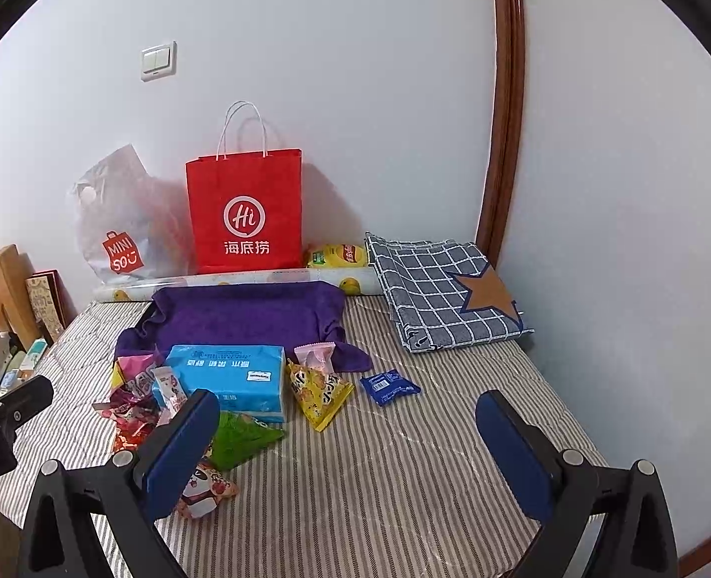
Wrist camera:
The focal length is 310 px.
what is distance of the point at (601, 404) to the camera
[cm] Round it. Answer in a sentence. From the viewpoint of this photo, the point at (601, 404) is 38 centimetres away.
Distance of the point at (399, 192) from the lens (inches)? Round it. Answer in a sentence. The depth of the point at (399, 192) is 27 inches.
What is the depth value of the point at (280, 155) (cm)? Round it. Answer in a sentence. The point at (280, 155) is at a depth of 51 centimetres.
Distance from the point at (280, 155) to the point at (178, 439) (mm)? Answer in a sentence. Measured point to point, the point at (178, 439) and the point at (280, 155) are 532 millimetres apart.
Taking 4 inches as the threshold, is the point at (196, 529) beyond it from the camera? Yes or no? yes
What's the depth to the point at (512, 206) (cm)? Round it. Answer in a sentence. In camera coordinates, the point at (512, 206) has a depth of 66 centimetres.
